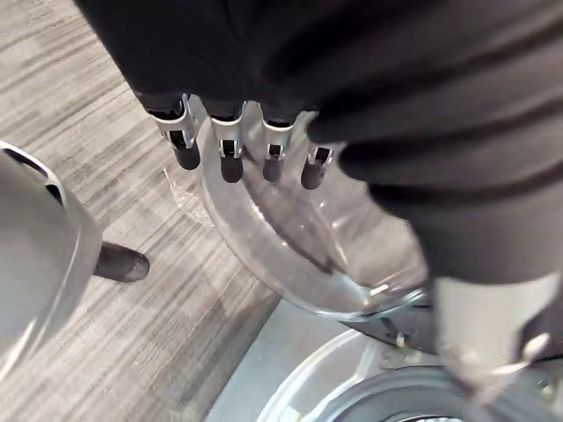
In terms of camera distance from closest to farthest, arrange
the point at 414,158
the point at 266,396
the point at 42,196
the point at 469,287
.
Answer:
the point at 414,158, the point at 469,287, the point at 42,196, the point at 266,396

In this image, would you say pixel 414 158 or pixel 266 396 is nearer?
pixel 414 158

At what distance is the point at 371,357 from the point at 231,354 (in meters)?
0.395

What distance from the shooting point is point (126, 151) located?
0.620 meters

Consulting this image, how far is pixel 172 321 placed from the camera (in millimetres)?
591

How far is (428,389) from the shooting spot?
11.39 inches

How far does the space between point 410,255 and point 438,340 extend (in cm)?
14.9

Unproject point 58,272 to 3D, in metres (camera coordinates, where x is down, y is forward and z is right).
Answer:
(0.037, 0.191, -0.164)

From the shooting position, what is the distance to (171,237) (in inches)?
24.67

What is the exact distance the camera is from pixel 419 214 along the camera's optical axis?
7.0 cm

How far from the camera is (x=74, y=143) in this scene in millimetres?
573

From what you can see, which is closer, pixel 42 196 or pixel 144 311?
pixel 42 196

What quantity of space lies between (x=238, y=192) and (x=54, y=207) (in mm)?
134

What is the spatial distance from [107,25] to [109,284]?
2.014ft

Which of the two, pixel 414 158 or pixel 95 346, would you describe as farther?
pixel 95 346

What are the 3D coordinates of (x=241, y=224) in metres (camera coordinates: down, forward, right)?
(0.003, 0.239, -0.042)

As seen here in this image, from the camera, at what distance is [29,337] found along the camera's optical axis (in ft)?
0.603

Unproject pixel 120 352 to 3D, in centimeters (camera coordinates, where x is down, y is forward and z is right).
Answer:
(26.3, 53.6, -33.5)

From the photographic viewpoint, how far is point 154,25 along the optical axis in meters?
0.060

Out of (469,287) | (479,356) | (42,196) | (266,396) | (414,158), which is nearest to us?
(414,158)

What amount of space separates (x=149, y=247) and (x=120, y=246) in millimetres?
85

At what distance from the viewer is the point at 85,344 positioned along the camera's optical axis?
51.2 centimetres

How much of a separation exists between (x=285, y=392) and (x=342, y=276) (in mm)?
264
